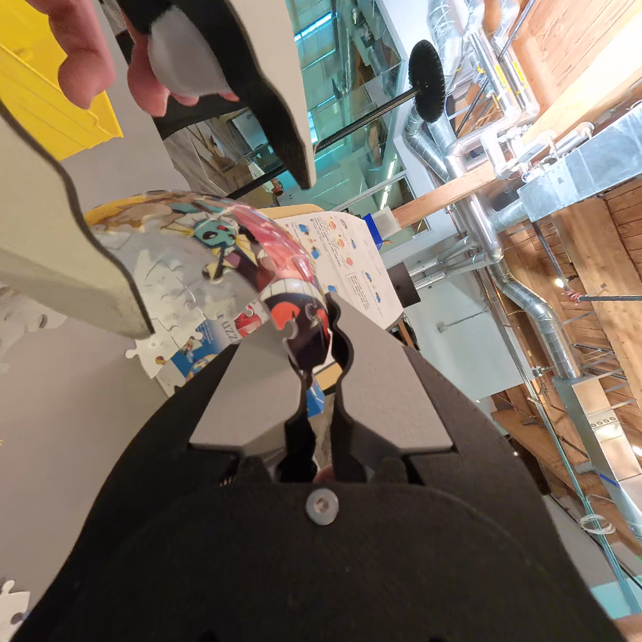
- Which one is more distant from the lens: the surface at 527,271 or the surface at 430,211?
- the surface at 527,271
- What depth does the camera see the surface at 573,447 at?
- 417 cm
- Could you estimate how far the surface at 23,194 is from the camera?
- 5 cm
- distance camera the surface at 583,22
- 211 cm
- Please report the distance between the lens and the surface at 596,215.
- 256 cm
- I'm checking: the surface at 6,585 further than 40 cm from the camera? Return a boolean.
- false
